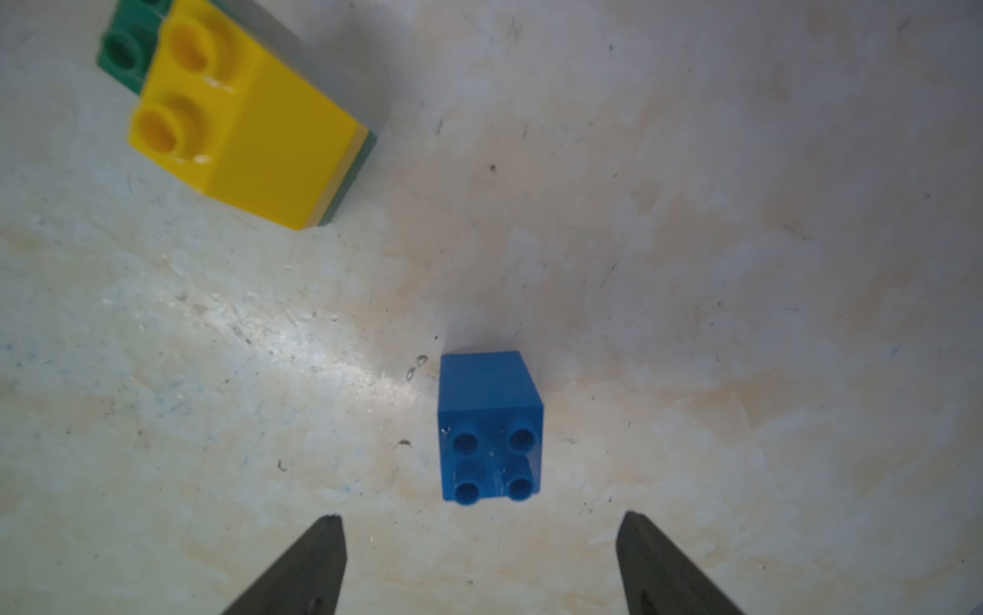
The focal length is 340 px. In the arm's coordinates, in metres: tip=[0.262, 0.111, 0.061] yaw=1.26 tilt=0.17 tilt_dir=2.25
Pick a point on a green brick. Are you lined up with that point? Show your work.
Green brick: pixel (128, 45)
Spot straight below the gripper: (484, 490)
Offset right in the image ≈ -0.090 m
Offset up in the image ≈ 0.112 m
Image right, in the arm's axes = (cos(yaw), sin(yaw)) = (cos(1.26), sin(1.26)) = (0.306, 0.952)
Image up, in the arm's axes = (-sin(yaw), cos(yaw)) = (-0.952, 0.306)
Move = offset right × image right + offset up × image up = -0.090 × (0.306, 0.952) + 0.112 × (-0.952, 0.306) = (-0.134, -0.051) m
Goal = tip + move = (0.262, 0.111) + (-0.134, -0.051) = (0.128, 0.060) m
Length of the move = √((-0.134)² + (-0.051)²) = 0.143 m
Lined up (within 0.02 m)? 0.143 ≥ 0.02, so no
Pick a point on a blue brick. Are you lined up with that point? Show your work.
Blue brick: pixel (489, 404)
Spot straight below the gripper: (484, 490)
Offset right in the image ≈ 0.002 m
Offset up in the image ≈ 0.025 m
Image right, in the arm's axes = (cos(yaw), sin(yaw)) = (cos(1.26), sin(1.26)) = (0.306, 0.952)
Image up, in the arm's axes = (-sin(yaw), cos(yaw)) = (-0.952, 0.306)
Move = offset right × image right + offset up × image up = 0.002 × (0.306, 0.952) + 0.025 × (-0.952, 0.306) = (-0.023, 0.010) m
Goal = tip + move = (0.262, 0.111) + (-0.023, 0.010) = (0.239, 0.121) m
Length of the move = √((-0.023)² + 0.010²) = 0.025 m
Lined up (within 0.02 m)? 0.025 ≥ 0.02, so no
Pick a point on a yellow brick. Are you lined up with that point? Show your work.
Yellow brick: pixel (233, 122)
Spot straight below the gripper: (484, 490)
Offset right in the image ≈ -0.056 m
Offset up in the image ≈ 0.092 m
Image right, in the arm's axes = (cos(yaw), sin(yaw)) = (cos(1.26), sin(1.26)) = (0.306, 0.952)
Image up, in the arm's axes = (-sin(yaw), cos(yaw)) = (-0.952, 0.306)
Move = offset right × image right + offset up × image up = -0.056 × (0.306, 0.952) + 0.092 × (-0.952, 0.306) = (-0.105, -0.025) m
Goal = tip + move = (0.262, 0.111) + (-0.105, -0.025) = (0.157, 0.086) m
Length of the move = √((-0.105)² + (-0.025)²) = 0.108 m
Lined up (within 0.02 m)? 0.108 ≥ 0.02, so no
